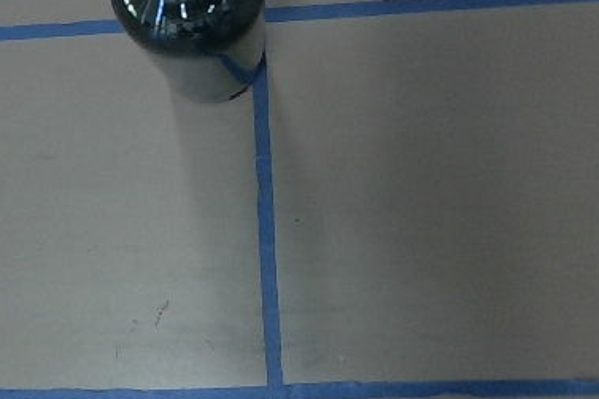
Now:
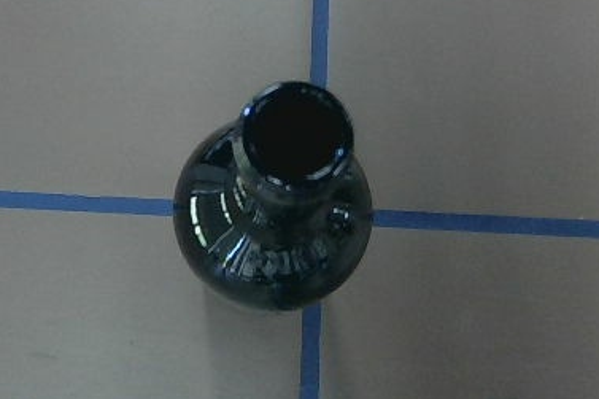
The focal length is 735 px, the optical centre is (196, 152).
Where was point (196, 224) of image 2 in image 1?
[128, 4]
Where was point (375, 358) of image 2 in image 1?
[317, 128]
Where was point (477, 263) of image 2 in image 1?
[398, 40]
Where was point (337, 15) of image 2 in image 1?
out of view
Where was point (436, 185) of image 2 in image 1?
out of view
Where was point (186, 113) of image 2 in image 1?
out of view
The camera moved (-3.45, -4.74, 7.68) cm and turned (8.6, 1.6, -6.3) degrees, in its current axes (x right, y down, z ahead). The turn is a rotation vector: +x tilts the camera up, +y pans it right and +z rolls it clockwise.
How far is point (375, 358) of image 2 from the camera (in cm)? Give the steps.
Same point in image 1: (317, 128)
Lens distortion: small
Corrected for the turn = (317, 128) rotated by (-8.6, -1.6, 6.3) degrees = (293, 251)
Shift in y = 251 - 358 = -107 px
Pixels from centre = 251 - 152 = 99 px
Depth = (focal length * move down - pixels from centre * move ahead) / shift = (735 * (-4.74) - 99 * 7.68) / (-107) = (-3483.9 - 760.32) / (-107) = -4244.22 / (-107) = 39.7 cm
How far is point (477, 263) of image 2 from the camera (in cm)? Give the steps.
Same point in image 1: (398, 40)
Lens distortion: small
Corrected for the turn = (398, 40) rotated by (-8.6, -1.6, 6.3) degrees = (379, 173)
Shift in x = 379 - 477 = -98 px
Pixels from centre = 379 - 196 = 183 px
Depth = (focal length * move right - pixels from centre * move ahead) / shift = (735 * (-3.45) - 183 * 7.68) / (-98) = (-2535.75 - 1405.44) / (-98) = -3941.19 / (-98) = 40.2 cm
